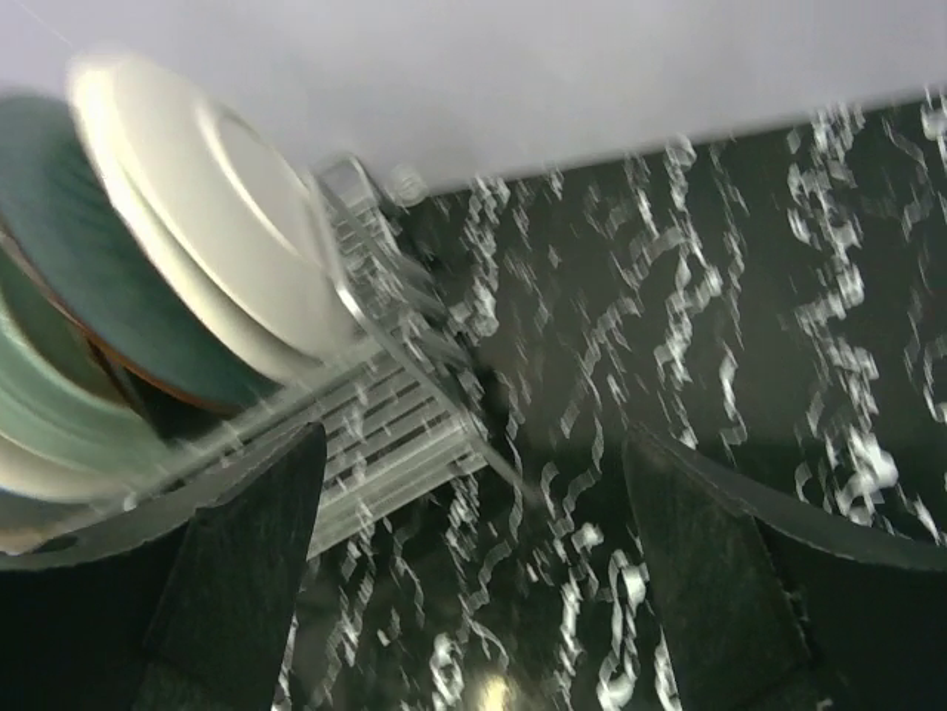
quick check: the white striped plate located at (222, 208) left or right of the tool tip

The answer is left.

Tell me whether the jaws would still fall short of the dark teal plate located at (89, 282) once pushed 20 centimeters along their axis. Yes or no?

no

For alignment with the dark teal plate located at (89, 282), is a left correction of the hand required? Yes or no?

yes

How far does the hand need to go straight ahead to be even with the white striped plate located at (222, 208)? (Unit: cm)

Approx. 15.6 centimeters.

